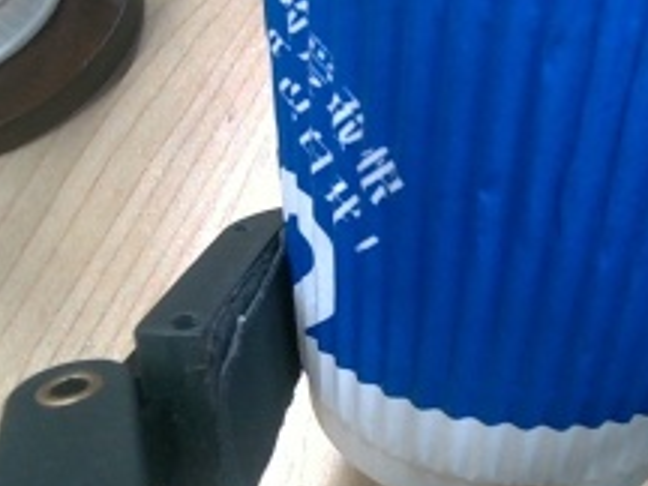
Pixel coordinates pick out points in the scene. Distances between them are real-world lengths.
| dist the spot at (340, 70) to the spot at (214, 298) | 31 millimeters |
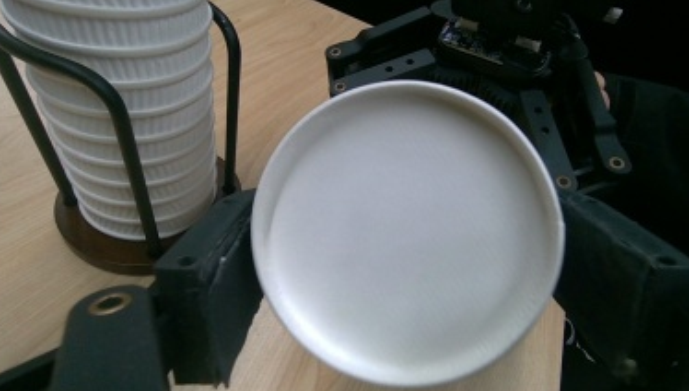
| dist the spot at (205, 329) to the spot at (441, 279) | 44 millimeters |
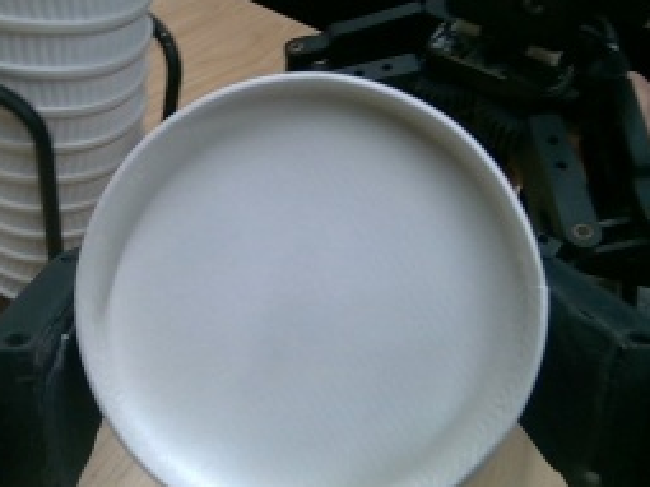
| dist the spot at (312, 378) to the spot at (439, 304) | 20 millimeters |
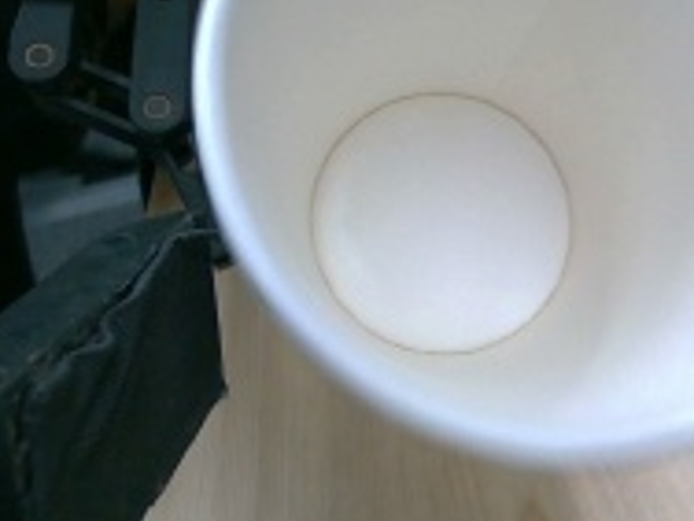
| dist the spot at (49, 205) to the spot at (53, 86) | 1501 millimeters |
